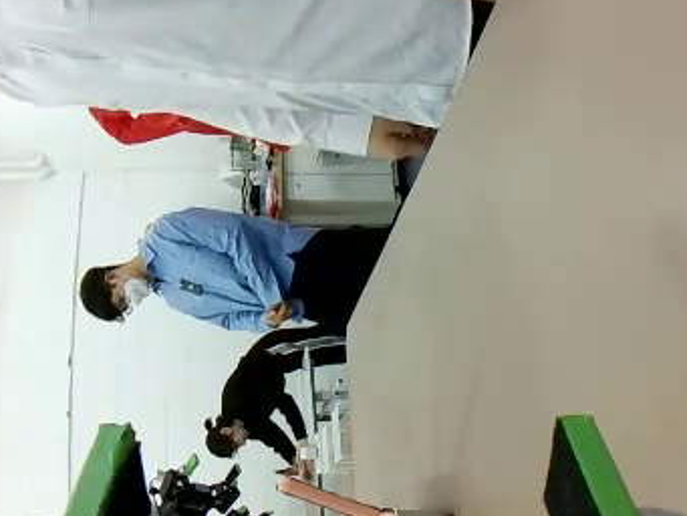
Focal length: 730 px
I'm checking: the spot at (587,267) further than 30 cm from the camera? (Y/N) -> Y.
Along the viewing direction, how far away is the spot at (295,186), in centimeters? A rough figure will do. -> 446
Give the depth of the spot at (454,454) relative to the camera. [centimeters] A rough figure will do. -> 67
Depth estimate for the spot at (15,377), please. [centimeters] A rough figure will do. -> 438
